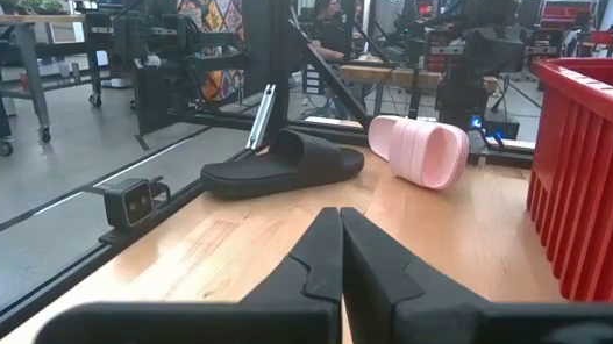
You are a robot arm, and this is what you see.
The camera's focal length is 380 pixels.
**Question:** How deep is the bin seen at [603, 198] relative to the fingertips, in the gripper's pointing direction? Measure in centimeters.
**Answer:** 16.3 cm.

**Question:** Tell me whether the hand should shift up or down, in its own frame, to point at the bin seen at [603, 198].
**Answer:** Down.

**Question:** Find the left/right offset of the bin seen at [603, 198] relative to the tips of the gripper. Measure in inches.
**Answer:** Right 8.5 in.

